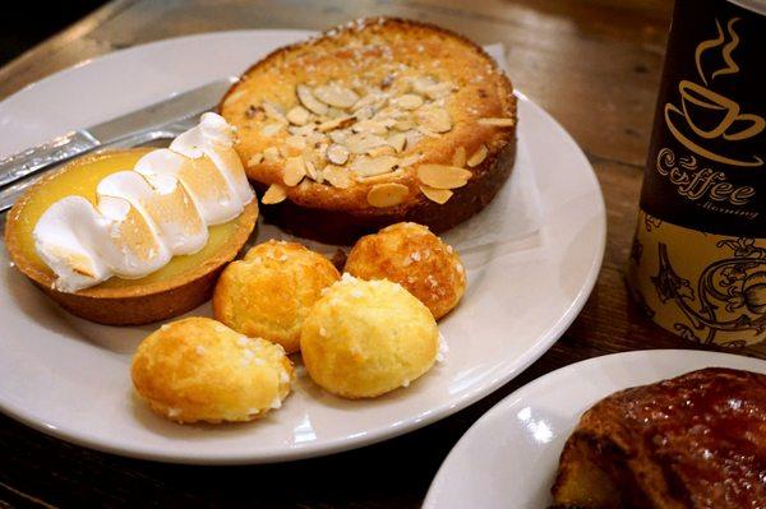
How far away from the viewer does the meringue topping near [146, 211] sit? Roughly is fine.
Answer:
16 inches.
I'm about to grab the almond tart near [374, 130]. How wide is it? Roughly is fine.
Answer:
4 inches.
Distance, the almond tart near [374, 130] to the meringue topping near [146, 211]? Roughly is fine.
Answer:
4 inches.
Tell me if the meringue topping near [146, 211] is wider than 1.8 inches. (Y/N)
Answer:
N.
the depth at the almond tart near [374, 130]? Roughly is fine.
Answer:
18 inches.
